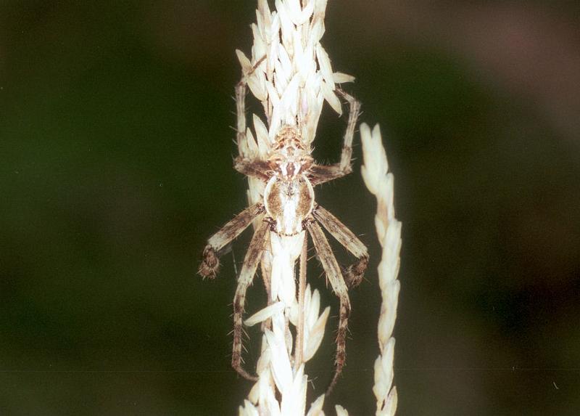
The Euclidean distance from pixel (556,147) to the spider at pixel (290,221) measures 0.03 m.
The spider appears at a camera distance of 0.08 m.
Measured from the camera, pixel (556,147) is 0.09 m away.
The camera is separated from pixel (156,161) by 0.09 m.
